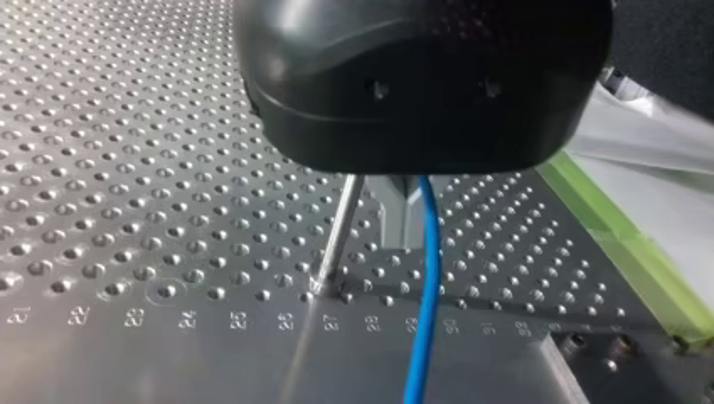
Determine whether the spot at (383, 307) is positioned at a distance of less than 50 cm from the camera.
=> Yes.
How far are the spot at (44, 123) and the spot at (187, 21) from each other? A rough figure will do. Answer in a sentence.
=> As the crow flies, the spot at (44, 123) to the spot at (187, 21) is 23 cm.
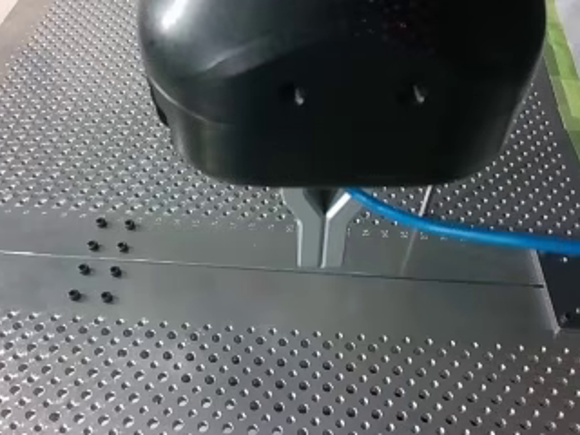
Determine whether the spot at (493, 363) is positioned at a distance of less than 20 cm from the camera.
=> No.
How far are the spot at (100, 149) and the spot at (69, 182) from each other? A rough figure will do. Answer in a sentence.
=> As the crow flies, the spot at (100, 149) to the spot at (69, 182) is 6 cm.
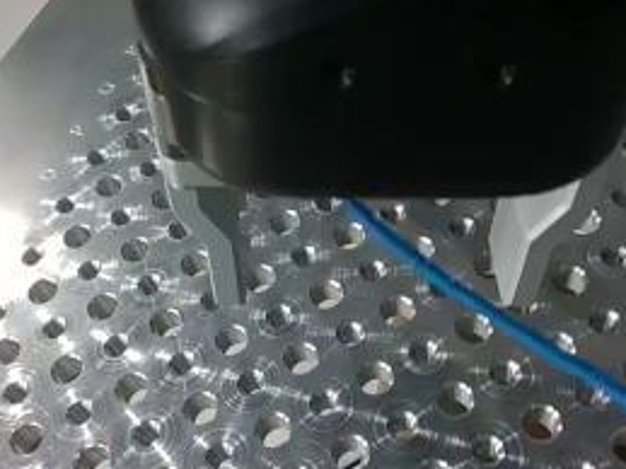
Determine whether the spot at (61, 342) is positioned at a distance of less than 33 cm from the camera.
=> Yes.
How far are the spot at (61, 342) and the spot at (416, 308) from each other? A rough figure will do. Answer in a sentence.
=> As the crow flies, the spot at (61, 342) to the spot at (416, 308) is 10 cm.
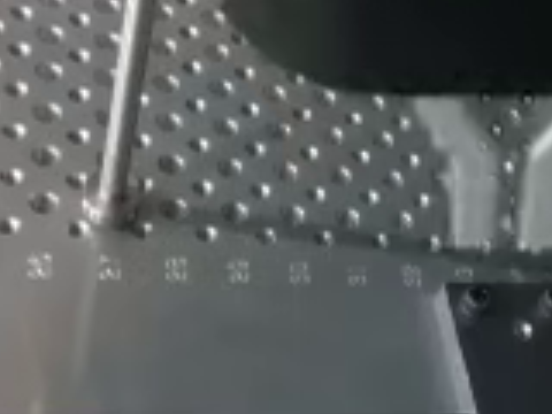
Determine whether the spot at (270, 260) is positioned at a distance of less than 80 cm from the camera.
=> Yes.
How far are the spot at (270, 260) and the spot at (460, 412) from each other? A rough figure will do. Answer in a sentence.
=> As the crow flies, the spot at (270, 260) to the spot at (460, 412) is 8 cm.
